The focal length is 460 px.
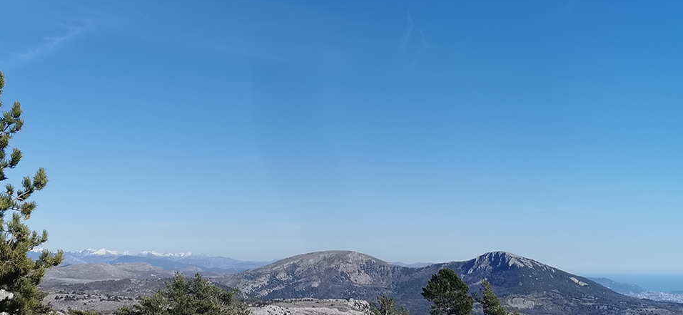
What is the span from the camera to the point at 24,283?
9201 mm

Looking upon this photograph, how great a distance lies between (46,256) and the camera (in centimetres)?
942

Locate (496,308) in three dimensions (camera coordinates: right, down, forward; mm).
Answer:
(15786, 16018, 51002)

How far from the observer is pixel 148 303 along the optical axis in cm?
4472

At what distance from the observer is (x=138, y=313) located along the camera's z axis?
4555 centimetres

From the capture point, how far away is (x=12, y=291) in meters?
9.22

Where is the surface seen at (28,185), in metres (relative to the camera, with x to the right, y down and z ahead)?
(-7.19, 0.65, 9.49)

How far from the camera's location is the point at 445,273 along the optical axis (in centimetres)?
5291

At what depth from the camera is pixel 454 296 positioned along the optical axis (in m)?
50.1

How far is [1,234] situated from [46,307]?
3208cm

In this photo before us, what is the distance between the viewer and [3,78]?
32.6 feet

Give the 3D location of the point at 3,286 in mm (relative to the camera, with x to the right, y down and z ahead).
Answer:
(-7410, 2833, 8928)

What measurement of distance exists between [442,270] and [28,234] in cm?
4921

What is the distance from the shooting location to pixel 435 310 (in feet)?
167

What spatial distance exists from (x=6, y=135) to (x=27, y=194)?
4.95 feet

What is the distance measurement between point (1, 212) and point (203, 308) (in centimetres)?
3559
